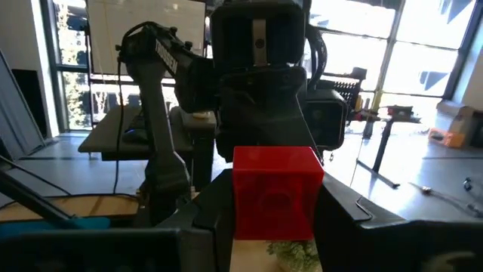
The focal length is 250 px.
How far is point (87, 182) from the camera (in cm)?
219.5
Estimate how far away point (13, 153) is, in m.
2.352
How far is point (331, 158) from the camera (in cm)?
327.9
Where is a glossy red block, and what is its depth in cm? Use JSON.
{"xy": [277, 171], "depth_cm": 8.4}
